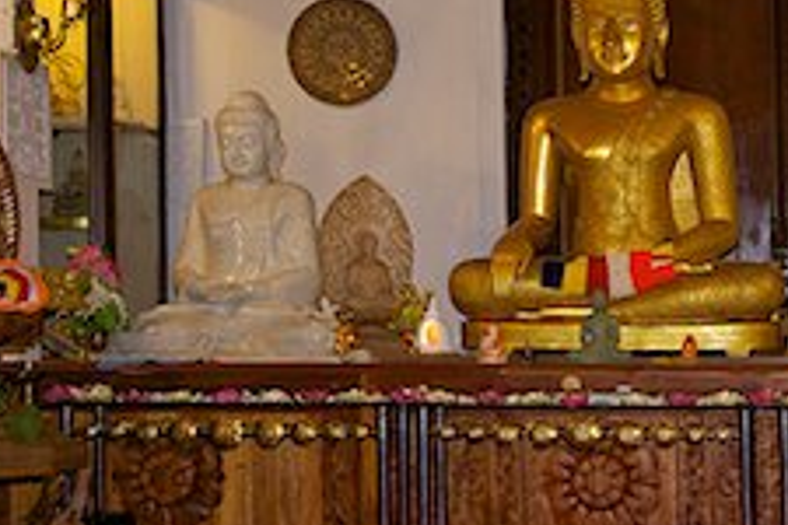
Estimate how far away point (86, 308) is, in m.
6.78
